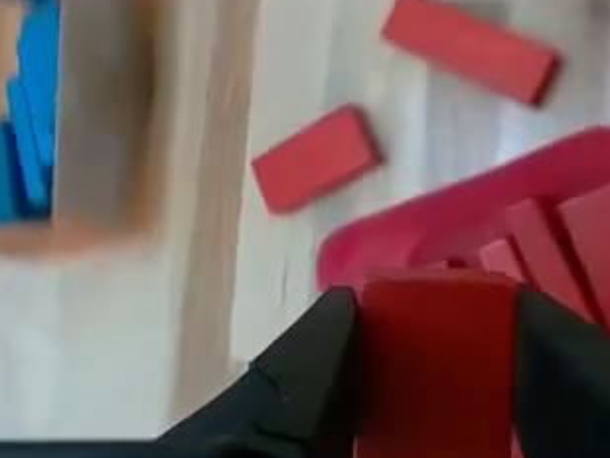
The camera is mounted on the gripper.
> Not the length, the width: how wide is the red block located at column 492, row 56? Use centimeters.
2.3 cm.
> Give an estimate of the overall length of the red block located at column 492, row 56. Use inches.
3.0 in.
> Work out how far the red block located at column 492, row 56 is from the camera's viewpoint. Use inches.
10.4 in.
